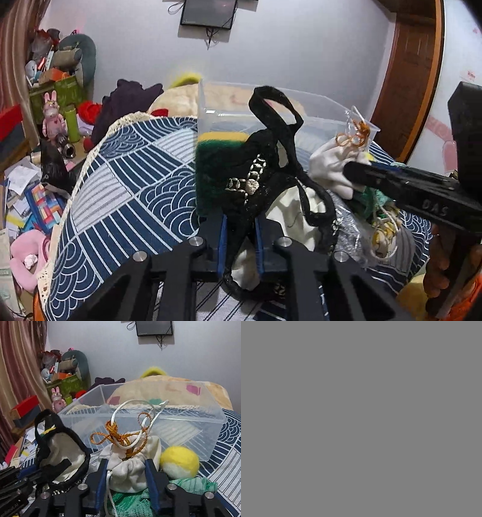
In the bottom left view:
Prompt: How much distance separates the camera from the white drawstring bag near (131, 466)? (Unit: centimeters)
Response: Maybe 9.5 cm.

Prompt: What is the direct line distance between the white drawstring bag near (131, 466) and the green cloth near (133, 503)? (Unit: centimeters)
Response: ~3.4 cm

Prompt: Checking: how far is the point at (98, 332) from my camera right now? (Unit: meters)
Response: It's 1.359 m away.

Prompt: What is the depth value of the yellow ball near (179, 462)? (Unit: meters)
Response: The camera is 0.111 m from the yellow ball near (179, 462).

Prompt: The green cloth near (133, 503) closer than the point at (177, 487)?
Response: no

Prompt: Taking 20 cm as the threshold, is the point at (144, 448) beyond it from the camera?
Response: no

